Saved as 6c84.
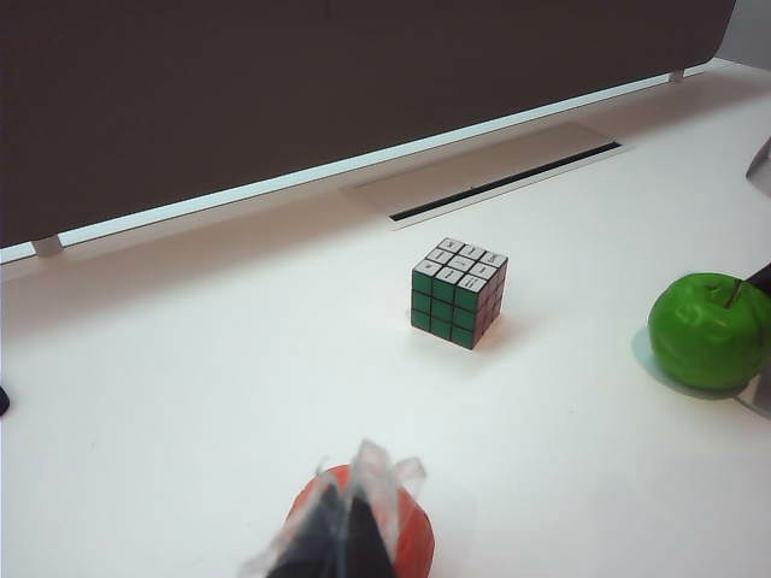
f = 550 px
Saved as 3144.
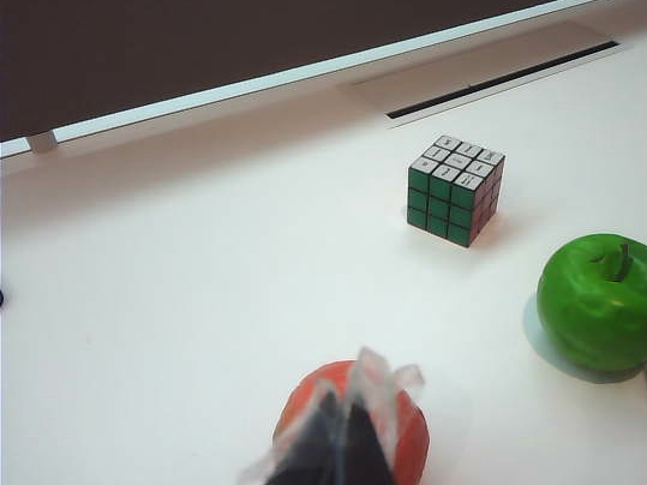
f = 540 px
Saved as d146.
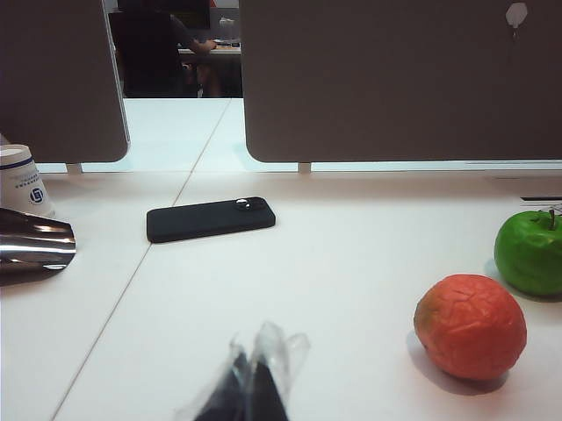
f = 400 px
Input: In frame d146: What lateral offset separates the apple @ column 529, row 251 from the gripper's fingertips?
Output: Something like 8.9 inches right.
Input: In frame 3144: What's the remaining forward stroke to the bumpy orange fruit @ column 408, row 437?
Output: Estimated 3.9 inches.
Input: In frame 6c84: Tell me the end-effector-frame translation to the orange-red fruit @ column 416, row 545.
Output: You'd move 0.7 inches right, 5.6 inches down and 3.8 inches forward.
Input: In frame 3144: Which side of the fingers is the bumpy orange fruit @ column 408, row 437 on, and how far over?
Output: Looks like 0.6 inches right.
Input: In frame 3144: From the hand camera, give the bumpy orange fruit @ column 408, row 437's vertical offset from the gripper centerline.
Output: 5.3 inches down.
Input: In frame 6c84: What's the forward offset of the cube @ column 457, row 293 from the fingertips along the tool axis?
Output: The cube @ column 457, row 293: 11.5 inches.
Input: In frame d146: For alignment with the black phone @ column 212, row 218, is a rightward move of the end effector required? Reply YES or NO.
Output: NO
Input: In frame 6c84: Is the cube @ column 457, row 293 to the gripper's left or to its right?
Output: That's right.
